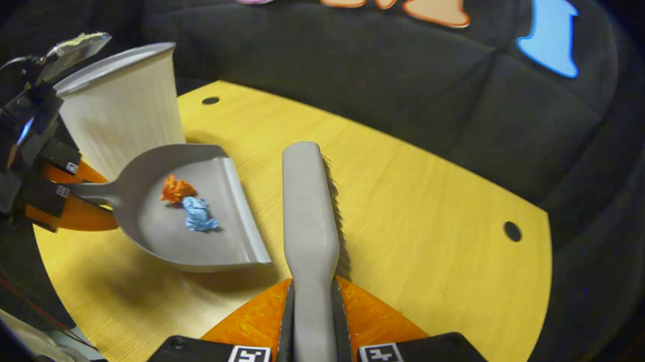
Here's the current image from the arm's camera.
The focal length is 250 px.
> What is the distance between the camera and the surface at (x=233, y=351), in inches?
2.4 in
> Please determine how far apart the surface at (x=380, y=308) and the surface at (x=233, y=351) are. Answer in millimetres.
68 mm
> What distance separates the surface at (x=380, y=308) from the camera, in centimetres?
9.8 cm
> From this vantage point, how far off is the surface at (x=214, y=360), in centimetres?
5.3 cm
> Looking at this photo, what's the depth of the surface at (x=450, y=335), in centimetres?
6.4 cm
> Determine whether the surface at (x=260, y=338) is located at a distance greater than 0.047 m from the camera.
yes
